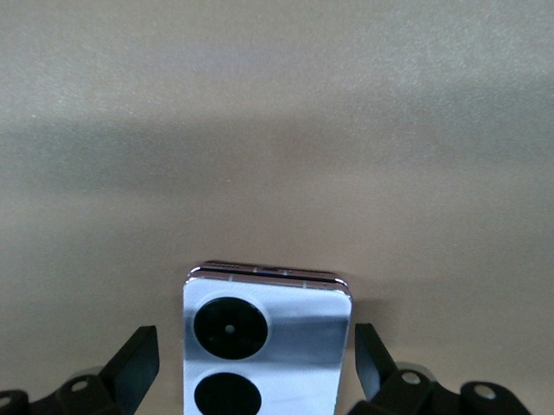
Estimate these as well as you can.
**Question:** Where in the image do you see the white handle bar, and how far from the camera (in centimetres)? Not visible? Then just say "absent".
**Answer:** absent

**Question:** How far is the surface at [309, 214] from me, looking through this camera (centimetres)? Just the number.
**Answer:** 14.3

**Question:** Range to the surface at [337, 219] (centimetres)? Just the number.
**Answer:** 14.3

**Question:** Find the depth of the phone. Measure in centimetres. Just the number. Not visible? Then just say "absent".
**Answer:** 14.2

